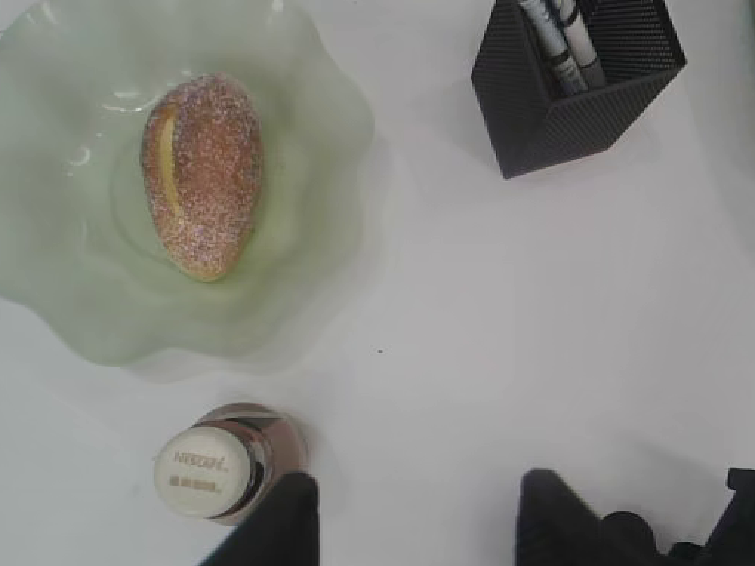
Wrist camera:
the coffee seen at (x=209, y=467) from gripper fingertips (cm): 15.6
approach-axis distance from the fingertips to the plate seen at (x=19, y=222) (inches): 11.2
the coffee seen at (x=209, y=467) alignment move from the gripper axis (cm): left by 7.2 / down by 6.5
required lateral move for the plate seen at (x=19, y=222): left
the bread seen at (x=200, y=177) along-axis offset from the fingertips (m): 0.278
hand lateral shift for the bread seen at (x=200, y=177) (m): left by 0.109
